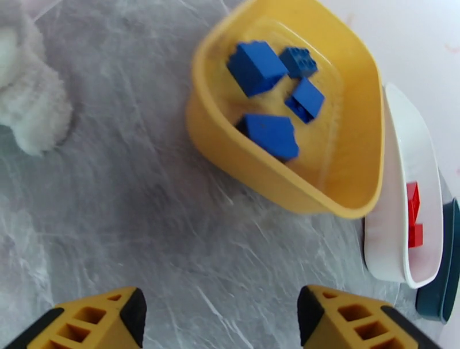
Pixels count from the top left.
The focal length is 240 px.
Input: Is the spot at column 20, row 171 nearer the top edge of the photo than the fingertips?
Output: Yes.
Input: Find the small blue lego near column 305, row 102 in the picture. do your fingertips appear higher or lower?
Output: In the picture, the fingertips appear lower than the small blue lego near column 305, row 102.
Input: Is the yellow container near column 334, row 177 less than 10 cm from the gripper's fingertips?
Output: no
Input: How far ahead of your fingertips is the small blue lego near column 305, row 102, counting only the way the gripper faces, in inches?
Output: Approx. 6.4 in.
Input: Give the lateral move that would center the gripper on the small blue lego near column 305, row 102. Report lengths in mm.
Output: Roughly 77 mm to the right.
